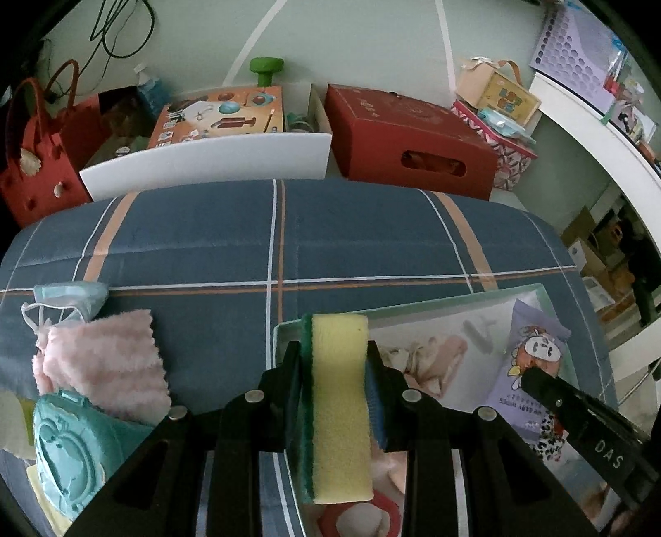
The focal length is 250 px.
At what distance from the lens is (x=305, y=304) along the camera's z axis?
0.205 m

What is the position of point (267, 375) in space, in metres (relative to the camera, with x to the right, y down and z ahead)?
(-0.024, 0.036, 0.092)

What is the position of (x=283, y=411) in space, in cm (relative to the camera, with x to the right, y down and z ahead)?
(-1.5, 4.1, 7.3)

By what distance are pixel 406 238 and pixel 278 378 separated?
0.218 m

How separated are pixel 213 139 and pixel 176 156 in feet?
0.193

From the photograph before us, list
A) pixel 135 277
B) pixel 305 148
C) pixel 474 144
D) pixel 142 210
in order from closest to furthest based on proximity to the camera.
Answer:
1. pixel 135 277
2. pixel 142 210
3. pixel 305 148
4. pixel 474 144

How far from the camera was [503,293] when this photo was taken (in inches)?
8.18

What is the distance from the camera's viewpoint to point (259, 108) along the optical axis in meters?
0.335

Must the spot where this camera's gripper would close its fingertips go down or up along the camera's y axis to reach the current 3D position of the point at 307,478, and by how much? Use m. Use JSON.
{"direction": "down", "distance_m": 0.043}

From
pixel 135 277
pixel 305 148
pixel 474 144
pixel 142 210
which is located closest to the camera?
pixel 135 277

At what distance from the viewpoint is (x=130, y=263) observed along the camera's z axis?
197 mm

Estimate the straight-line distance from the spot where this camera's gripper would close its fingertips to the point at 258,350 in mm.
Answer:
73

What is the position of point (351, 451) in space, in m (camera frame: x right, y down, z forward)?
(0.009, 0.071, 0.091)

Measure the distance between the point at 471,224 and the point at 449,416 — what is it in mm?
303

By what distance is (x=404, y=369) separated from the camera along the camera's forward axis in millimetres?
156

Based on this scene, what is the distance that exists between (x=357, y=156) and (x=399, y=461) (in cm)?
39.4

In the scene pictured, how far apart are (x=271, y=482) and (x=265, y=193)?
0.917 ft

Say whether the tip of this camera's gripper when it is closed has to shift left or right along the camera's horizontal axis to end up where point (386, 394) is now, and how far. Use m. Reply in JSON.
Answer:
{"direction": "right", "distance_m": 0.020}

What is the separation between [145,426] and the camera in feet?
0.380

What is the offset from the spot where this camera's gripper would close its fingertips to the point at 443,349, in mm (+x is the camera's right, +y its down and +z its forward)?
(76, 9, 23)

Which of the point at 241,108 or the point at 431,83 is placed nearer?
the point at 241,108

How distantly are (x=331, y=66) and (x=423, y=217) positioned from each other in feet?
1.478

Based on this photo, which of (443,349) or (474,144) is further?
(474,144)

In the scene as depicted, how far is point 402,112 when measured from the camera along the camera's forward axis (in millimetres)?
395

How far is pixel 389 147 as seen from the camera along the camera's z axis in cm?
36.4

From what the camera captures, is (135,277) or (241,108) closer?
(135,277)

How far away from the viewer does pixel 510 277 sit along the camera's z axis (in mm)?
258
